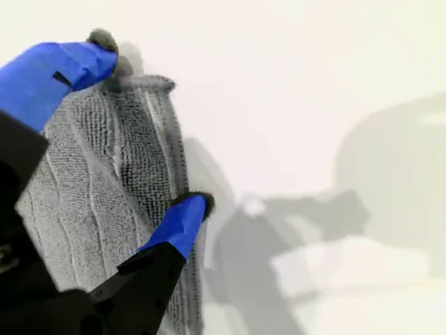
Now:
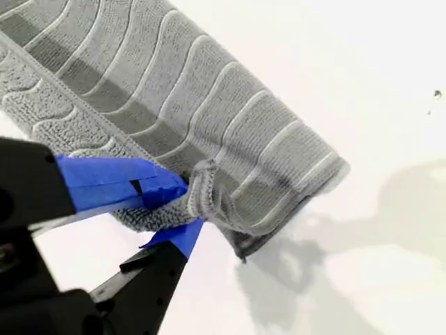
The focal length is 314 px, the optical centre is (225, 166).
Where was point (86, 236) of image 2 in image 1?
out of view
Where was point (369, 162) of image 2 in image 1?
out of view
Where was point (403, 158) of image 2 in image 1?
out of view
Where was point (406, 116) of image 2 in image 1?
out of view
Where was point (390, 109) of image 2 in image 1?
out of view
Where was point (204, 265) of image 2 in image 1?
out of view
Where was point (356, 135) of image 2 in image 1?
out of view
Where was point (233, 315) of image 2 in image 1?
out of view
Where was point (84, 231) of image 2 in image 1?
out of view
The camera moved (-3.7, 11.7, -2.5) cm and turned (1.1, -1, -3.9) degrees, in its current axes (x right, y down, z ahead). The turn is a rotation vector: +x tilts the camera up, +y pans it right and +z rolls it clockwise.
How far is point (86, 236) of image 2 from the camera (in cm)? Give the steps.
In image 1: out of view, so can't triangulate
Estimated depth ≈ 28.4 cm
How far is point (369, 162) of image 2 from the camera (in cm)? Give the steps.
In image 1: out of view, so can't triangulate
Estimated depth ≈ 16.9 cm
